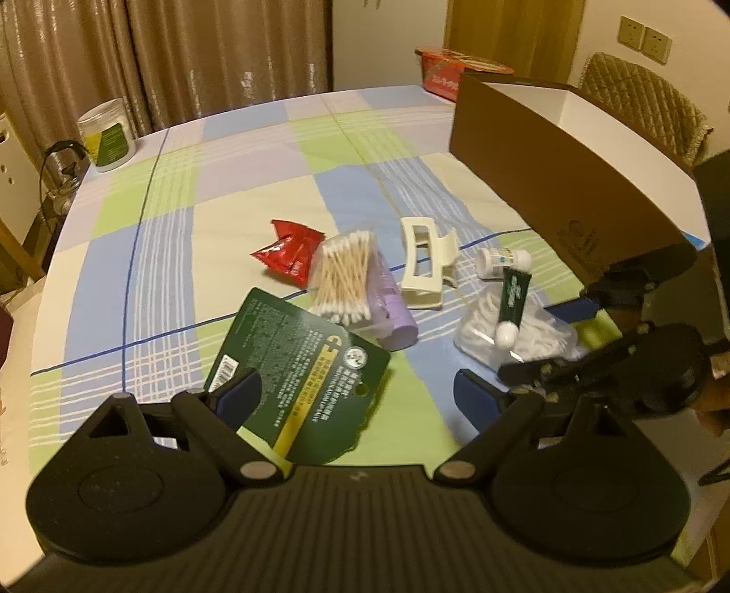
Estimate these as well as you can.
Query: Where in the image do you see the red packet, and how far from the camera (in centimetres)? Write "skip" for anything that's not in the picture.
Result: (288, 253), 27.3 centimeters
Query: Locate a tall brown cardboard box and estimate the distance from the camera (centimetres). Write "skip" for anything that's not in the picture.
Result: (570, 183), 26.1 centimeters
